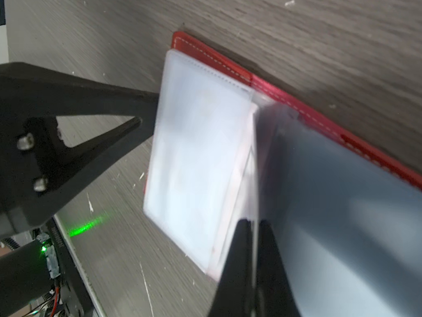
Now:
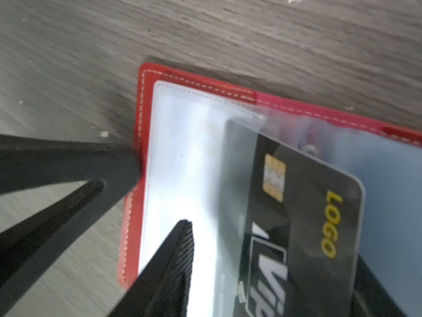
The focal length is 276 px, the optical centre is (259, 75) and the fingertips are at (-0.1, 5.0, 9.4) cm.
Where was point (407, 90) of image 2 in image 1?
[383, 95]
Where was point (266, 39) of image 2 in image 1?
[267, 37]
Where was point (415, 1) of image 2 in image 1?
[394, 9]
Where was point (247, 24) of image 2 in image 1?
[252, 23]
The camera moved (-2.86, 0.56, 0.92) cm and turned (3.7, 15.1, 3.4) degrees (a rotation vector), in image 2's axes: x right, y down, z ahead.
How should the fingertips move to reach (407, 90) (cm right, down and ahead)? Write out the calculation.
Match in image 1: (383, 95)
Lens distortion: small
Corrected for the turn = (383, 95) rotated by (-3.7, -15.1, -3.4) degrees = (305, 106)
Disparity in x = 305 - 407 = -102 px
Pixels from centre = 305 - 259 = 46 px
Depth = (focal length * move right - pixels from centre * move ahead) / disparity = (276 * (-2.86) - 46 * 0.92) / (-102) = (-789.36 - 42.32) / (-102) = -831.68 / (-102) = 8.2 cm
Right of the camera = (x - centre x) * depth / focal length = (407 - 259) * 8.2 / 276 = 4.4 cm
Down from the camera = (y - centre y) * depth / focal length = (90 - 75) * 8.2 / 276 = 0.4 cm
From the fingertips = (right, down, depth) - fingertips = (4.4, 0.4, 8.2) - (-0.1, 5.0, 9.4) = (4.5, -4.6, -1.2) cm
Is that point where the fingertips would close? no
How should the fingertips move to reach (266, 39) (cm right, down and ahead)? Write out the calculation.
Match in image 1: (267, 37)
Lens distortion: small
Corrected for the turn = (267, 37) rotated by (-3.7, -15.1, -3.4) degrees = (191, 56)
Disparity in x = 191 - 266 = -75 px
Pixels from centre = 191 - 259 = -68 px
Depth = (focal length * move right - pixels from centre * move ahead) / disparity = (276 * (-2.86) - (-68) * 0.92) / (-75) = (-789.36 - (-62.56)) / (-75) = -726.8 / (-75) = 9.7 cm
Right of the camera = (x - centre x) * depth / focal length = (266 - 259) * 9.7 / 276 = 0.2 cm
Down from the camera = (y - centre y) * depth / focal length = (39 - 75) * 9.7 / 276 = -1.3 cm
From the fingertips = (right, down, depth) - fingertips = (0.2, -1.3, 9.7) - (-0.1, 5.0, 9.4) = (0.3, -6.3, 0.3) cm
Is that point where the fingertips would close? no
